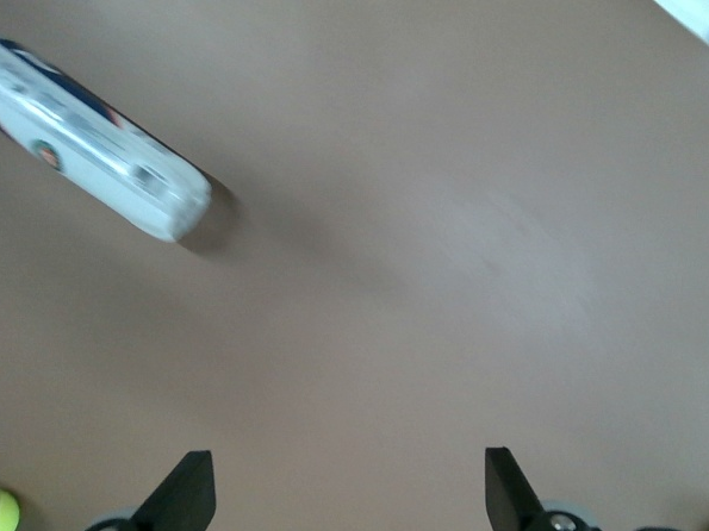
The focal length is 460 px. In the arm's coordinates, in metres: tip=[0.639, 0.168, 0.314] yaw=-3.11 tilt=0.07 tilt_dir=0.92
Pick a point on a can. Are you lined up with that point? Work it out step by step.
Can: pixel (98, 144)
Spot straight below the gripper: (380, 292)
Offset right in the image ≈ -0.237 m
Offset up in the image ≈ 0.144 m
Image right, in the arm's axes = (cos(yaw), sin(yaw)) = (cos(-3.11), sin(-3.11)) = (-1.000, -0.032)
Image up, in the arm's axes = (-sin(yaw), cos(yaw)) = (0.032, -1.000)
Move = offset right × image right + offset up × image up = -0.237 × (-1.000, -0.032) + 0.144 × (0.032, -1.000) = (0.242, -0.136) m
Goal = tip + move = (0.639, 0.168) + (0.242, -0.136) = (0.881, 0.032) m
Distance to move = √(0.242² + (-0.136)²) = 0.278 m
Lined up (within 0.02 m)? 0.278 ≥ 0.02, so no
